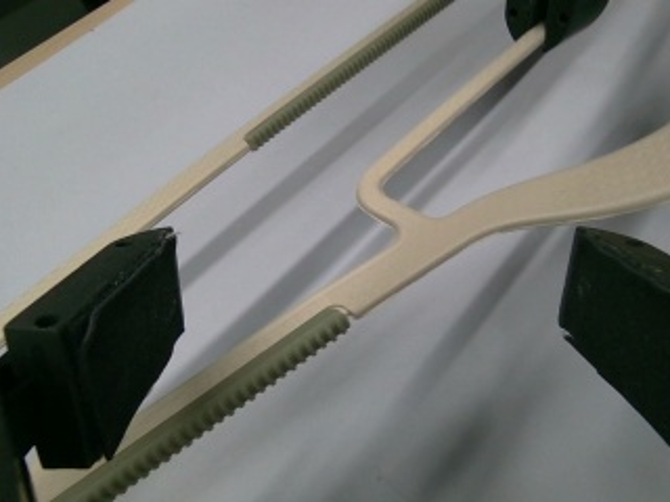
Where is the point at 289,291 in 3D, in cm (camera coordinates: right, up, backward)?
(-1.7, -1.5, -16.8)

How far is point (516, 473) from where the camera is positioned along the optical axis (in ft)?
0.39

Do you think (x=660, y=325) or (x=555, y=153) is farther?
(x=555, y=153)

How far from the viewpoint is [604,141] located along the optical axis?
0.17 metres

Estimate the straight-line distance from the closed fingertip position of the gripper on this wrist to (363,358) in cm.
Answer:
4.3

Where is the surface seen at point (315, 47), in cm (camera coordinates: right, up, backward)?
(-1.1, 11.8, -26.2)

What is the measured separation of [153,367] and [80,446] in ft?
0.07

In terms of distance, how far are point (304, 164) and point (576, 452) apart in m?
0.15

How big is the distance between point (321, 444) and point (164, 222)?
125mm

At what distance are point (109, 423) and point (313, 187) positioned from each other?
13.9 centimetres

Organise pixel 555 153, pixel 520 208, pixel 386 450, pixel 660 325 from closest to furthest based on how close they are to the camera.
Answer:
pixel 660 325, pixel 520 208, pixel 386 450, pixel 555 153

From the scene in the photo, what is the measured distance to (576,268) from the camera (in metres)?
0.09

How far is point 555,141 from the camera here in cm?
17.9

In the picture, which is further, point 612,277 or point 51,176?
point 51,176

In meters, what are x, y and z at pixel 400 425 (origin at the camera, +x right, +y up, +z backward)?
(0.019, -0.051, -0.132)

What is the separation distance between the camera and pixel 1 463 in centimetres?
4.9

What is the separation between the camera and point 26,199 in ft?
0.80

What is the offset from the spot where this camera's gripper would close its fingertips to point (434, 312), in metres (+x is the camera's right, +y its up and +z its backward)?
(0.021, -0.013, -0.036)

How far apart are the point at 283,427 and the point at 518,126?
149mm

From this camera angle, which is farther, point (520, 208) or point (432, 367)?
point (432, 367)

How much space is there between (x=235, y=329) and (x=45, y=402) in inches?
3.90

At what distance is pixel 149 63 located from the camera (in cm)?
29.9

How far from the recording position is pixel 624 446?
11.5cm

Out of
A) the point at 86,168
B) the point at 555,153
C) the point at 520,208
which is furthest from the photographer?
the point at 86,168

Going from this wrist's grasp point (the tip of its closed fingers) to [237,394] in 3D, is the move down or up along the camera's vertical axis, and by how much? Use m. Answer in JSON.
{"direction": "down", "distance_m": 0.021}

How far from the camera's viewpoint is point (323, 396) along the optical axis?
0.467 ft

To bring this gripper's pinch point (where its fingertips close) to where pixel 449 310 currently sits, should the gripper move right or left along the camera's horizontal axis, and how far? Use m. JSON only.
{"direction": "right", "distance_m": 0.026}
